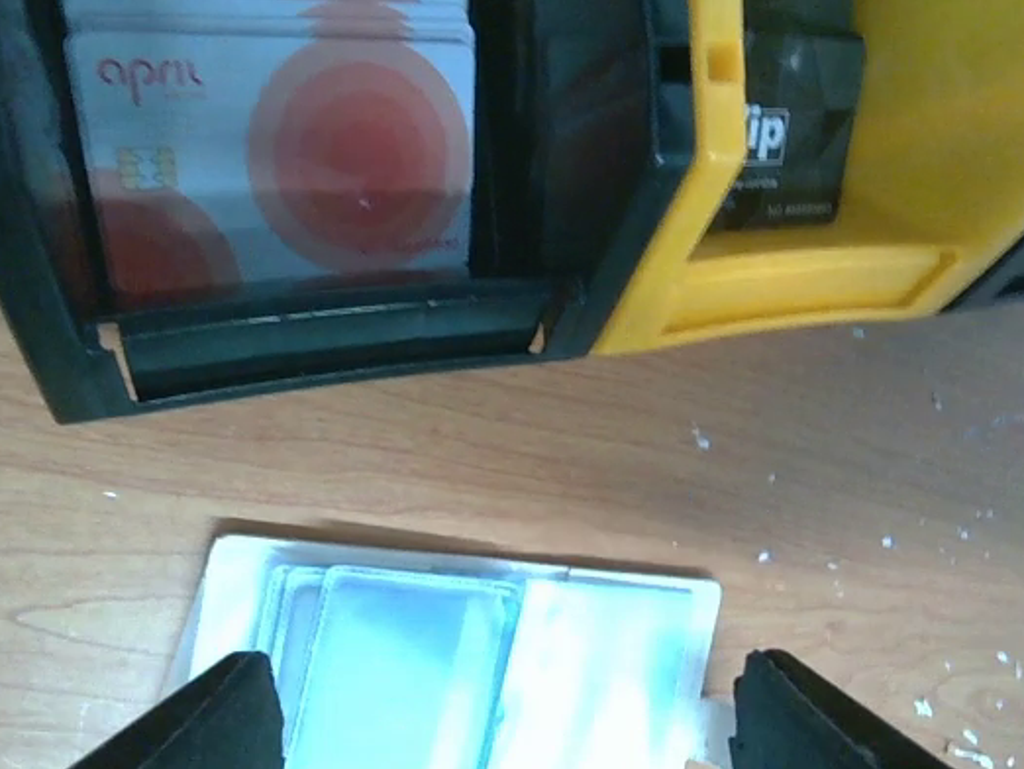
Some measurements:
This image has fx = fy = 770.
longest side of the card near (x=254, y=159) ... 86mm.
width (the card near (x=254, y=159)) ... 53mm.
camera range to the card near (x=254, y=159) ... 172mm.
